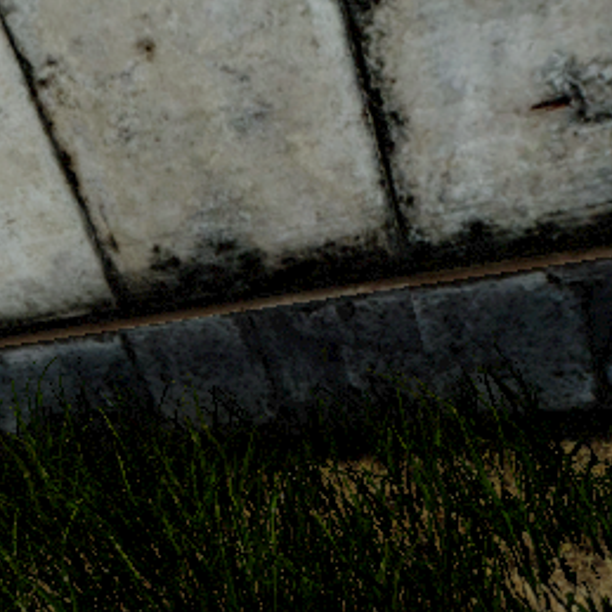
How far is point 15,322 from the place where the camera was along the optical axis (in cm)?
338

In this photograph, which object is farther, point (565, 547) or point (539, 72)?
point (565, 547)

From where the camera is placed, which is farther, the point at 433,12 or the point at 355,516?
the point at 355,516

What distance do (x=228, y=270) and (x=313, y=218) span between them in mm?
431

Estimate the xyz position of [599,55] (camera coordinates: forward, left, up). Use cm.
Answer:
(237, -91, 79)

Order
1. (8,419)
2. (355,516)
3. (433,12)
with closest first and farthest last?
(433,12) < (355,516) < (8,419)

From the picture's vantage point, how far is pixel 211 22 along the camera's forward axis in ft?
8.30

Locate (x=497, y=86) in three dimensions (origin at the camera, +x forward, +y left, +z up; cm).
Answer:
(247, -62, 73)

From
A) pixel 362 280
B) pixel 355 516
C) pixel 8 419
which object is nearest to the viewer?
pixel 355 516

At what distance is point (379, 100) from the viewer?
2.56 meters

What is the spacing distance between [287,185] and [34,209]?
3.56 feet

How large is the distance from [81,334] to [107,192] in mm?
699

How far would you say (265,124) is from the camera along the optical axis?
8.80 feet

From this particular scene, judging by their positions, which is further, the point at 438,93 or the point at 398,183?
the point at 398,183

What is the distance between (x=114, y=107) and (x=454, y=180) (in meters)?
1.28

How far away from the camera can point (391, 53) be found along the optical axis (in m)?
2.48

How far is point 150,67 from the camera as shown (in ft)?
8.70

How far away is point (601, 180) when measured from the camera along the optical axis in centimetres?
257

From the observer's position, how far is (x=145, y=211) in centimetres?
296

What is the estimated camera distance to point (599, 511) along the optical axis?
251 cm

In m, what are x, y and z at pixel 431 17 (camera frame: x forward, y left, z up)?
(2.40, -0.40, 0.93)

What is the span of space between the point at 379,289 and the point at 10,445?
176cm

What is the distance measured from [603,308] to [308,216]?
1.11 m
